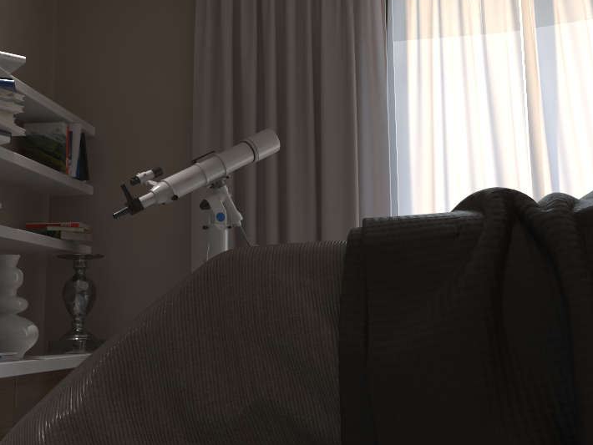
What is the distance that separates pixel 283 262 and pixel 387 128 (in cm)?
328

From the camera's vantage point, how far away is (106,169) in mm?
4220

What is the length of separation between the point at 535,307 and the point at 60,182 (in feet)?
11.6

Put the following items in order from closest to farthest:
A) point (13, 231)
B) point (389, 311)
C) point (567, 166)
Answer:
point (389, 311) → point (13, 231) → point (567, 166)

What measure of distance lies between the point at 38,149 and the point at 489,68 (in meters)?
2.34

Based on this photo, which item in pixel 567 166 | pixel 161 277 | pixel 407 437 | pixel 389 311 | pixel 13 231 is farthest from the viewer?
pixel 161 277

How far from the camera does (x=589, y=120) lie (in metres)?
3.81

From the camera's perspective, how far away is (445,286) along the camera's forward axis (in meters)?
0.63

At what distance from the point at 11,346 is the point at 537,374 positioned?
301 centimetres

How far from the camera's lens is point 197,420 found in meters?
0.67

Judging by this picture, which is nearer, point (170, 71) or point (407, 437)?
point (407, 437)

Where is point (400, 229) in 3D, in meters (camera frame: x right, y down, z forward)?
(0.10, 0.01, 0.68)

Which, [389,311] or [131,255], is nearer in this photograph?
[389,311]

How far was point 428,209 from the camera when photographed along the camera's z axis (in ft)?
12.6

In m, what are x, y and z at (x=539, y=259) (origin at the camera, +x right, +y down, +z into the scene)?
(0.21, 0.03, 0.62)

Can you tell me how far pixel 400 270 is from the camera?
25.8 inches

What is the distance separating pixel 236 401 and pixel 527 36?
3679mm

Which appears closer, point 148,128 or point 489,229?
point 489,229

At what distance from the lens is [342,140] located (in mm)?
3903

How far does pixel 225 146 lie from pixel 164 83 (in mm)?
581

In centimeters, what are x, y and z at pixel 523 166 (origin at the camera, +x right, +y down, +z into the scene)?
(123, -31, 389)

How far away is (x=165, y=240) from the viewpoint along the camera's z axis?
13.5 ft

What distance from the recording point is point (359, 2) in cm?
409
